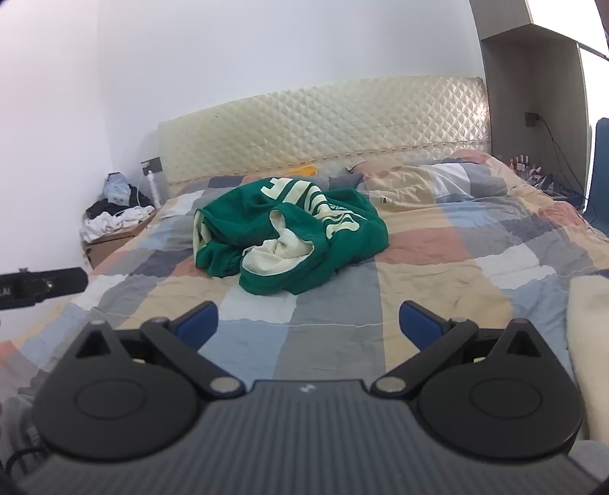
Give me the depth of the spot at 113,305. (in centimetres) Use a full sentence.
The depth at the spot at 113,305 is 59.8 centimetres.
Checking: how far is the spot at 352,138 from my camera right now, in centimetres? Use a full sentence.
Relative to the camera, the spot at 352,138 sits at a depth of 128.4 centimetres.
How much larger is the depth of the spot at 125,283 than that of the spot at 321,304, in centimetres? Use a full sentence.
The range offset of the spot at 125,283 beyond the spot at 321,304 is 17.8 centimetres.
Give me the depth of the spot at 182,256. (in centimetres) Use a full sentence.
The camera is separated from the spot at 182,256 by 84.4 centimetres.
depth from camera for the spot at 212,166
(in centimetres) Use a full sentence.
In this image, the depth of the spot at 212,166 is roughly 135.5 centimetres.
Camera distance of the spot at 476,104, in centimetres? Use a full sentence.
In this image, the depth of the spot at 476,104 is roughly 118.3 centimetres.
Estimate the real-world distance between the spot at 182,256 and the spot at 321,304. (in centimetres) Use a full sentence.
The straight-line distance between the spot at 182,256 and the spot at 321,304 is 54.4 centimetres.
